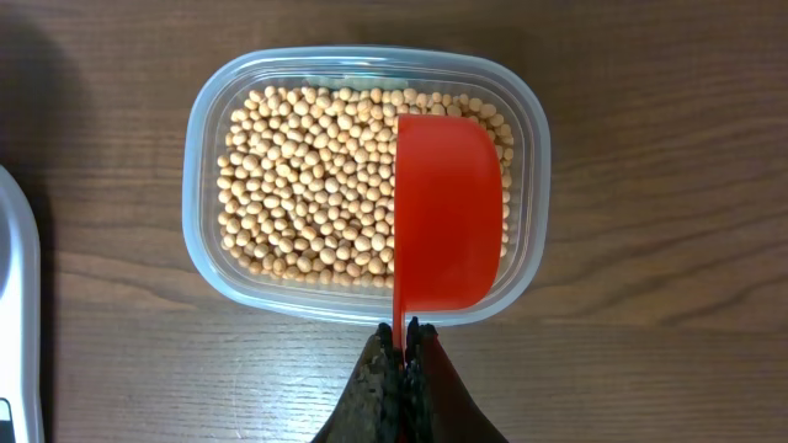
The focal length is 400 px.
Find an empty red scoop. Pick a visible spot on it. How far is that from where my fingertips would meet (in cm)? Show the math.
Where the fingertips would meet: pixel (389, 366), depth ≈ 9.5 cm
Empty red scoop: pixel (448, 211), depth ≈ 9.8 cm
Ahead = object depth - fingertip depth = 9.8 - 9.5 = 0.3 cm
Right of the fingertips ≈ 1.4 cm
Down from the fingertips ≈ -3.7 cm
Total distance = √(ahead² + right² + down²) = √(0.3² + 1.4² + (-3.7)²) = 4.0 cm
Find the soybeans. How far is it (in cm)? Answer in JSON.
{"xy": [308, 185], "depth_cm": 19.4}
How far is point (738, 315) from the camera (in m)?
0.229
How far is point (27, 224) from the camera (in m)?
0.245
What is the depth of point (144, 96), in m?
0.254
